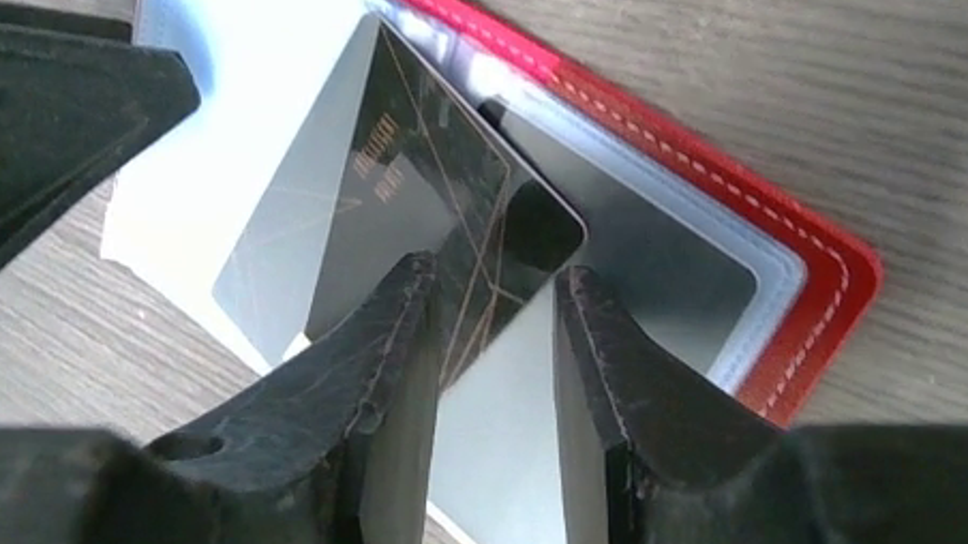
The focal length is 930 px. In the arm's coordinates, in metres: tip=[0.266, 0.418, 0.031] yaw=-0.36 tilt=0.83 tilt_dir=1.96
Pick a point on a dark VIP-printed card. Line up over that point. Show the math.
Dark VIP-printed card: pixel (403, 178)
Spot straight below the gripper: (534, 264)
Error right in the picture ≈ -0.029 m
Error up in the picture ≈ 0.011 m
Picture right, in the arm's axes = (cos(yaw), sin(yaw)) = (cos(-0.36), sin(-0.36)) = (0.936, -0.352)
Picture up, in the arm's axes = (-sin(yaw), cos(yaw)) = (0.352, 0.936)
Move = error right × picture right + error up × picture up = -0.029 × (0.936, -0.352) + 0.011 × (0.352, 0.936) = (-0.023, 0.021) m
Goal = tip + move = (0.266, 0.418) + (-0.023, 0.021) = (0.243, 0.439) m
Length of the move = √((-0.023)² + 0.021²) = 0.031 m
Lined up before the move (within 0.02 m)? 0.031 ≥ 0.02, so no
